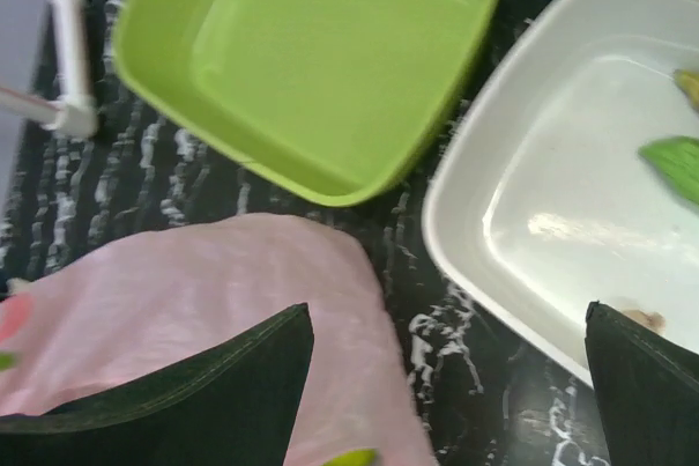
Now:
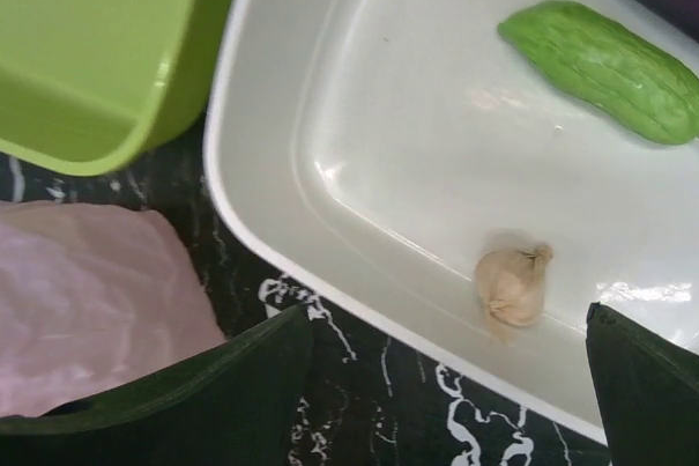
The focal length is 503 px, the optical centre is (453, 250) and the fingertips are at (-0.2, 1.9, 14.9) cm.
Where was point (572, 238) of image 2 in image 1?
[681, 311]
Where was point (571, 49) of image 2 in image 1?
out of view
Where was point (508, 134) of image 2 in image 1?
[637, 226]
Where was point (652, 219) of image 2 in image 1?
out of view
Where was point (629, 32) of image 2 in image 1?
out of view
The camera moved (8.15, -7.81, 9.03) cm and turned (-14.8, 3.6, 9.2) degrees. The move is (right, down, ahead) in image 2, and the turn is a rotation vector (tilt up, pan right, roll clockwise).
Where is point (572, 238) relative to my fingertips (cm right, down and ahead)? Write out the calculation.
In image 1: (681, 311)
Lens distortion: small
Corrected for the turn = (681, 311) rotated by (14.8, -3.6, -9.2) degrees = (642, 147)
Disparity in y = 147 - 238 = -91 px
Pixels from centre = 147 - 250 = -103 px
Depth = (focal length * move down - pixels from centre * move ahead) / disparity = (503 * (-7.81) - (-103) * 9.03) / (-91) = (-3928.43 - (-930.09)) / (-91) = -2998.34 / (-91) = 32.9 cm
Right of the camera = (x - centre x) * depth / focal length = (572 - 453) * 32.9 / 503 = 7.8 cm
Down from the camera = (y - centre y) * depth / focal length = (238 - 250) * 32.9 / 503 = -0.8 cm
Offset = (right, down, depth) - fingertips = (7.8, -0.8, 32.9) - (-0.2, 1.9, 14.9) = (8.0, -2.7, 18.0) cm
Between the fingers? no
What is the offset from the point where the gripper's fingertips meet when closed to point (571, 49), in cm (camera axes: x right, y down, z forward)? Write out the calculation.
In image 1: out of view, so can't triangulate
Depth by eye: about 27.0 cm
Right of the camera = (x - centre x) * depth / focal length = (571 - 453) * 27.0 / 503 = 6.3 cm
Down from the camera = (y - centre y) * depth / focal length = (49 - 250) * 27.0 / 503 = -10.8 cm
Offset = (right, down, depth) - fingertips = (6.3, -10.8, 27.0) - (-0.2, 1.9, 14.9) = (6.5, -12.7, 12.1) cm
Between the fingers? no
